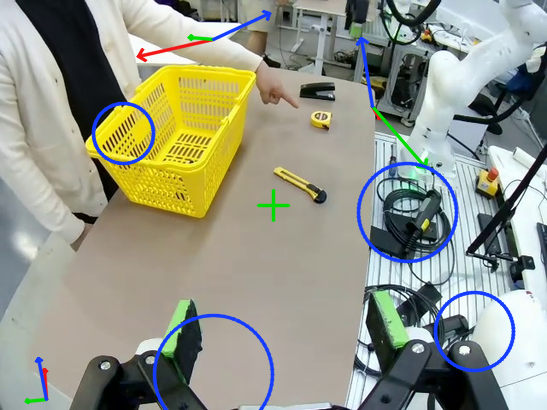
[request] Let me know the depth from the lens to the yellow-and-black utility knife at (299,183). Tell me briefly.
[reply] Approximately 71.1 centimetres.
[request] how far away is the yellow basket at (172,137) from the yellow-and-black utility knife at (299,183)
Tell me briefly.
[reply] Best guess: 36.8 centimetres.
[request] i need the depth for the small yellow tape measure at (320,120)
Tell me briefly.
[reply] Looks like 85.7 centimetres.
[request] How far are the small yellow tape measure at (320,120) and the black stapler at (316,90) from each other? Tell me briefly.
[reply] That's roughly 16.4 centimetres.
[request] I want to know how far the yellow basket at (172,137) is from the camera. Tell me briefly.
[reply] That's 79.4 centimetres.
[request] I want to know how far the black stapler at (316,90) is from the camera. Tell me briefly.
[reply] About 95.7 centimetres from the camera.
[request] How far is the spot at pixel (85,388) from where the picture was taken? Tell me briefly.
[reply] The depth is 7.3 centimetres.
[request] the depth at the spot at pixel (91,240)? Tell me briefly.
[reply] Looks like 59.7 centimetres.
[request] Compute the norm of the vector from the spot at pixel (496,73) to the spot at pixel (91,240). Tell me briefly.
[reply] That's roughly 105.1 centimetres.
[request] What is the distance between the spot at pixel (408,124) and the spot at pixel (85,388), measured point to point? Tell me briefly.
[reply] Around 276.8 centimetres.
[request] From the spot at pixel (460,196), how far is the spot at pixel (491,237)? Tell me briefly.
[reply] About 19.8 centimetres.
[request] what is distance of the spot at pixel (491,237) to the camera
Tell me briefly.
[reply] Around 77.6 centimetres.
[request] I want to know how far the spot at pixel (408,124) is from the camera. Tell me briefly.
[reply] That's 242.5 centimetres.
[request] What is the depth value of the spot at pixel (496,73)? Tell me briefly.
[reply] Its depth is about 58.5 centimetres.
